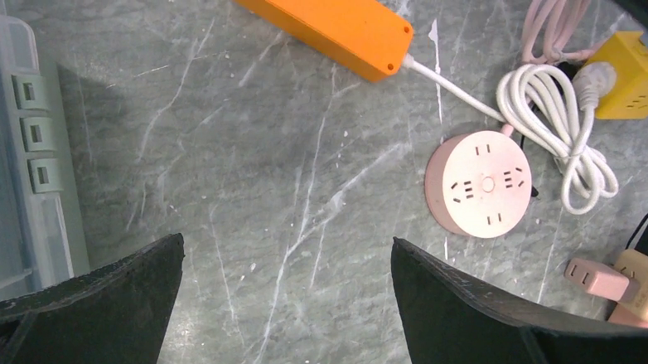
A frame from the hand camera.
In this image, is the loose pink plug located at [597, 278] less than 60 cm from the tips of the fingers? Answer: yes
Tell me if the yellow socket cube located at [626, 62] is further right than the fingers. Answer: yes
how far ahead of the gripper tips is the yellow socket cube located at [626, 62] along its axis
Give it in centimetres. Answer: 22.8 cm
